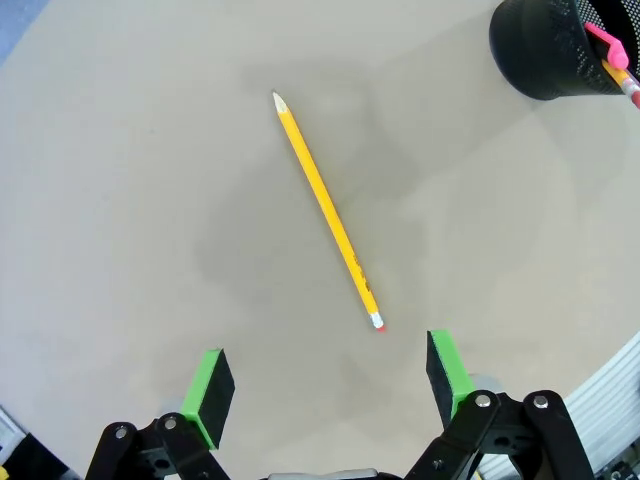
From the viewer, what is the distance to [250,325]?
269mm

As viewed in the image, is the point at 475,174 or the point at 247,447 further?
the point at 247,447

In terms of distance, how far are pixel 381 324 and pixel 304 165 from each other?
0.13 meters

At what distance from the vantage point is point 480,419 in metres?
0.09

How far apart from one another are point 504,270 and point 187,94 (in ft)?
0.87

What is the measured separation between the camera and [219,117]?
223mm

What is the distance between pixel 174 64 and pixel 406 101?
0.519ft

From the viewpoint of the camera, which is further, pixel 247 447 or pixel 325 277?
pixel 247 447

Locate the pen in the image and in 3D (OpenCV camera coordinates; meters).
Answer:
(327,212), at (0.003, -0.023, 0.237)

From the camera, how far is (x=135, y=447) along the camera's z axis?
3.28 inches

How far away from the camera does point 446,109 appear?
8.79 inches

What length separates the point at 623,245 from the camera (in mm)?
256

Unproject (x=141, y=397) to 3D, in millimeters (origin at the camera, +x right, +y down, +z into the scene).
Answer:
(-170, 140, 291)

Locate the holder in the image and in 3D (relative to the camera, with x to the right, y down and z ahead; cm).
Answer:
[550,55], at (12.8, -10.8, 15.5)

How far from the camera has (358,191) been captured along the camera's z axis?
0.788ft

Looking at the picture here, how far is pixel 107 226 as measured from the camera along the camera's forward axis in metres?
0.24

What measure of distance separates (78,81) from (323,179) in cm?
20.2

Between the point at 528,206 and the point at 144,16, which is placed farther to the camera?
the point at 528,206

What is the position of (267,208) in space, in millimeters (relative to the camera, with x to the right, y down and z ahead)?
(-37, -27, 242)
